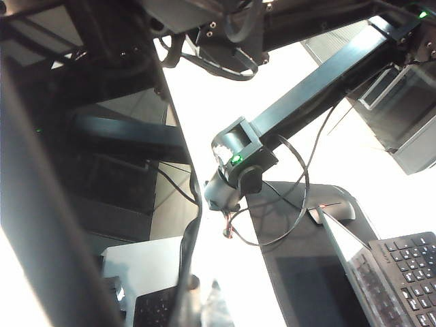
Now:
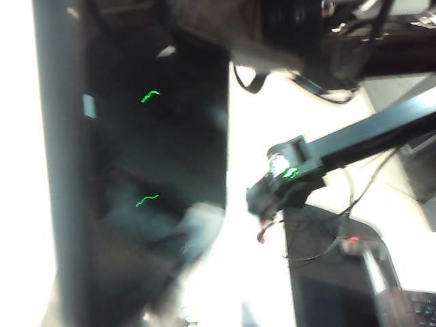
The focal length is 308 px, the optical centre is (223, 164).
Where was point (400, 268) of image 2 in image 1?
[375, 222]
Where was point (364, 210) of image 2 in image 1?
[340, 174]
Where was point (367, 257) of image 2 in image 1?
[329, 223]
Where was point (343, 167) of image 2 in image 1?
[285, 142]
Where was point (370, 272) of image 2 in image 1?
[334, 237]
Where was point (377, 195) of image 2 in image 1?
[349, 156]
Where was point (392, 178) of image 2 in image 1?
[359, 137]
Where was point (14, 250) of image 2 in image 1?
out of view
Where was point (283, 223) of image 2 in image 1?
[248, 211]
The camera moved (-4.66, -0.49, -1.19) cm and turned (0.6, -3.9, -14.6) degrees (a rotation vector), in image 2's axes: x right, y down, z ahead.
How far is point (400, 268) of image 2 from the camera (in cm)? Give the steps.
Same point in image 1: (375, 222)
Lens distortion: small
With the camera's turn undone = (375, 222) rotated by (-0.6, 3.9, 14.6) degrees = (381, 268)
Shift in x = 381 - 400 = -19 px
Pixels from centre = 381 - 223 = 158 px
Depth = (focal length × move right - pixels from centre × move ahead) / shift = (308 × (-4.66) - 158 × (-1.19)) / (-19) = (-1435.28 - (-188.02)) / (-19) = -1247.26 / (-19) = 65.6 cm
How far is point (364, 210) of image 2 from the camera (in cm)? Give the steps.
Same point in image 1: (340, 174)
Lens distortion: small
With the camera's turn undone = (340, 174) rotated by (-0.6, 3.9, 14.6) degrees = (358, 210)
Shift in x = 358 - 364 = -6 px, too small to triangulate
Depth ≈ 200.7 cm
